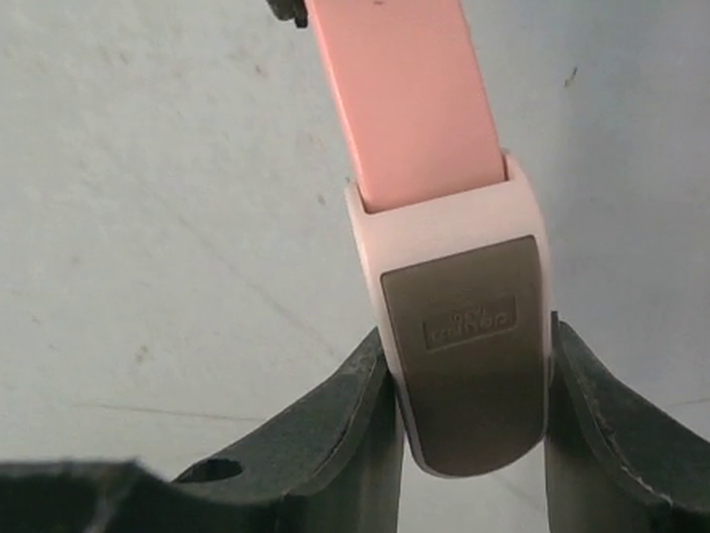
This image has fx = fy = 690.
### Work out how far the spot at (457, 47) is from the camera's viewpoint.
~10.0 cm

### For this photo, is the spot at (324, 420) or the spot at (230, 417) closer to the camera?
the spot at (324, 420)

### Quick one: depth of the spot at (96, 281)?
~23.1 cm

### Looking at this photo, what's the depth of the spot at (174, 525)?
~3.9 cm

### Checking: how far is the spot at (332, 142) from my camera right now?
~21.9 cm

